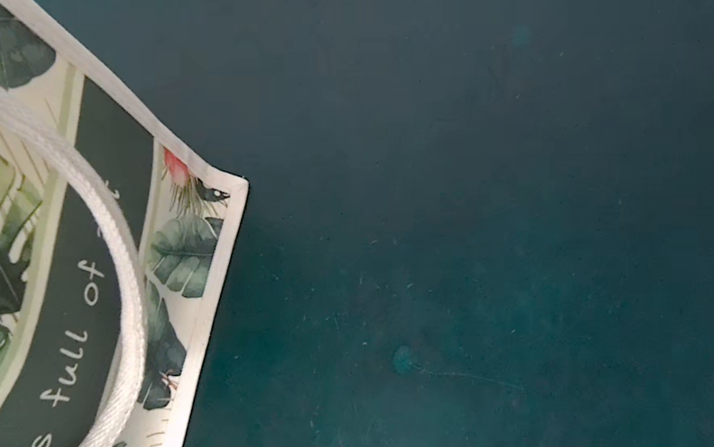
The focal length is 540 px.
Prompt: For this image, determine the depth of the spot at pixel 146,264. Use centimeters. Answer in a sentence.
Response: The spot at pixel 146,264 appears at a camera distance of 30.3 centimetres.

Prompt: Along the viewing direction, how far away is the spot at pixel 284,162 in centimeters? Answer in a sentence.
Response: The picture puts the spot at pixel 284,162 at a depth of 39.5 centimetres.

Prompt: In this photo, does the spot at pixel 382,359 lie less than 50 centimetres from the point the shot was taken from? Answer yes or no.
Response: yes

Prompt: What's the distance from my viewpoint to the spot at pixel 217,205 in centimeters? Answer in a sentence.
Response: The z-distance from the camera to the spot at pixel 217,205 is 37.8 centimetres.

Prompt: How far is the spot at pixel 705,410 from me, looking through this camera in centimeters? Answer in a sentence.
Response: The distance between the camera and the spot at pixel 705,410 comes out to 28.7 centimetres.

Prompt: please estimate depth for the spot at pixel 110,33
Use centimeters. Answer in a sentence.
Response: The range from the camera to the spot at pixel 110,33 is 48.6 centimetres.

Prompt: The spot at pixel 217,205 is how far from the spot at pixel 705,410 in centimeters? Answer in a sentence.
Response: The distance of the spot at pixel 705,410 from the spot at pixel 217,205 is about 30.7 centimetres.

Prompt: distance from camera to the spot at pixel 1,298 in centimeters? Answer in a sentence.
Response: Seen from the camera, the spot at pixel 1,298 lies at a depth of 21.2 centimetres.

